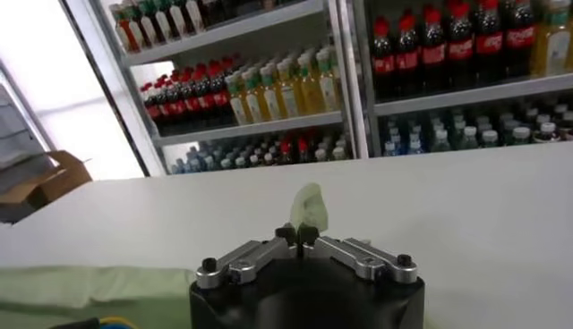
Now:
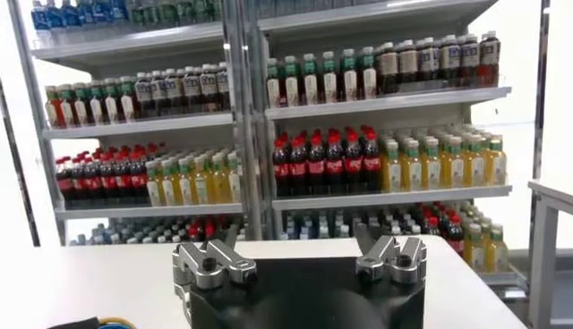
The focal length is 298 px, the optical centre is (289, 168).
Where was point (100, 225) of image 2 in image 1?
[193, 149]
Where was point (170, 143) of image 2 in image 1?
[244, 53]
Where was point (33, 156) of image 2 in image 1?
[120, 87]
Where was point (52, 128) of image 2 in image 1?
[128, 54]
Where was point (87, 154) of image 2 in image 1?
[165, 77]
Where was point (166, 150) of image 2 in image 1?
[243, 61]
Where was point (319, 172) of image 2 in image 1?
[438, 60]
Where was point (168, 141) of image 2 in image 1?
[242, 51]
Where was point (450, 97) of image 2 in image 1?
out of view
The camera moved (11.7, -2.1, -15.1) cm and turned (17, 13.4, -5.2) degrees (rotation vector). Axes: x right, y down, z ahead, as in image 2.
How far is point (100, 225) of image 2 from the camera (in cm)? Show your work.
In image 1: (193, 149)
Lens distortion: small
Corrected for the turn = (193, 149) rotated by (-17, -13.4, 5.2) degrees = (103, 228)
Shift in x = 103 - 100 = 3 px, too small to triangulate
Estimated depth ≈ 144.4 cm
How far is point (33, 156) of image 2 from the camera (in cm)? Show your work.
In image 1: (120, 87)
Lens distortion: small
Corrected for the turn = (120, 87) rotated by (-17, -13.4, 5.2) degrees = (29, 151)
Shift in y = 151 - 156 = -5 px, too small to triangulate
Estimated depth ≈ 202.9 cm
